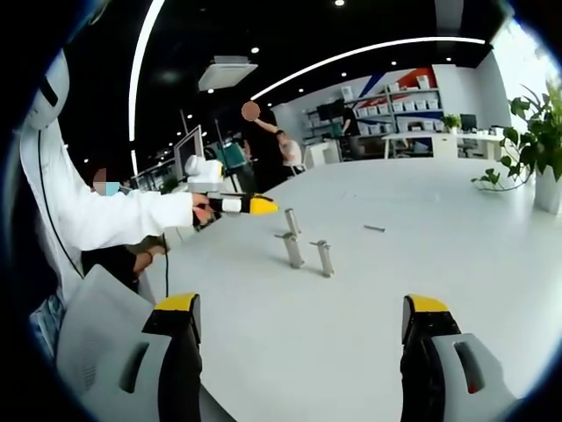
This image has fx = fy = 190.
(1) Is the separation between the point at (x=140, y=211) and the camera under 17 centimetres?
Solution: no
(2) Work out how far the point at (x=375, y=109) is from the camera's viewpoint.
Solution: 454.5 centimetres
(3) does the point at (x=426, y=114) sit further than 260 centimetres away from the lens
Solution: yes
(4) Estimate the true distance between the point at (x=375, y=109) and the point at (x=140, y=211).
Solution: 600.0 centimetres
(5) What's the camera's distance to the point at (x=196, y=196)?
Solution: 31.2 centimetres
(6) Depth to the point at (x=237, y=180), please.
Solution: 225.3 centimetres
